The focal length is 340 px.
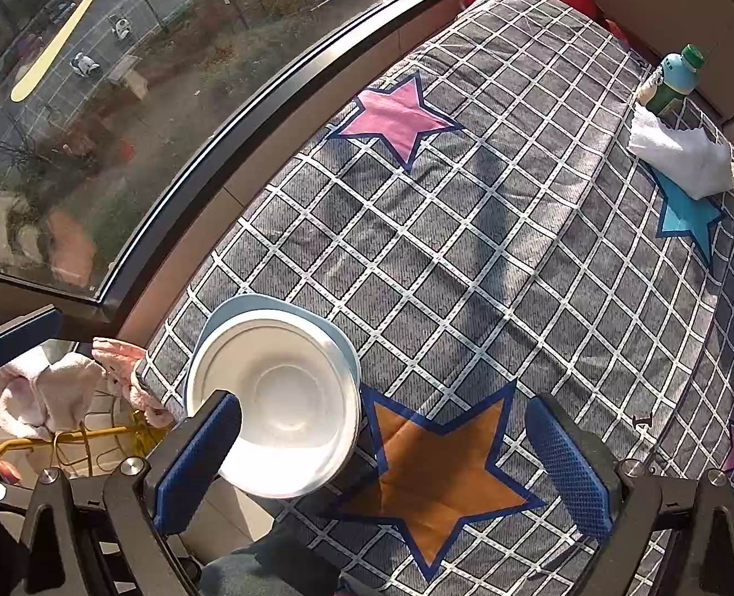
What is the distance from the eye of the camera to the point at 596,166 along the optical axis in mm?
260

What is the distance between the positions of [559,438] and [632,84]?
46.7 cm

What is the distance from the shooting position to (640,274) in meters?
0.249

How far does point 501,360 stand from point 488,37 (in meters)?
0.354

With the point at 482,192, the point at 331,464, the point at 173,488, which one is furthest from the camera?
the point at 482,192

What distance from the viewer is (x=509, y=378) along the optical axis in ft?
0.825

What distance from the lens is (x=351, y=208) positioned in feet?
0.916

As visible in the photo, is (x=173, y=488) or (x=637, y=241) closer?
(x=173, y=488)

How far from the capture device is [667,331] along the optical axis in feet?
0.782

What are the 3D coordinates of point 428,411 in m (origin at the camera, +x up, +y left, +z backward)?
(-0.088, -0.048, -0.254)

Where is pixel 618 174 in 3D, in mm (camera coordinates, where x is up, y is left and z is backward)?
(125, -253, -263)

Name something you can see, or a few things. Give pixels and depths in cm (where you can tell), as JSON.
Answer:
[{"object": "pale blue plate", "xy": [221, 313]}, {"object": "white bowl", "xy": [280, 407], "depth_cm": 24.3}]

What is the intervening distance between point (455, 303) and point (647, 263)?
20.5 cm

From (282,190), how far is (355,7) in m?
0.831

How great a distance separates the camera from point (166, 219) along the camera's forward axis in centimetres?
65.6

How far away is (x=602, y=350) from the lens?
0.244 meters

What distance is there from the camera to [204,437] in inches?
3.44

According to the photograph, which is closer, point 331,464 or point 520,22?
point 331,464
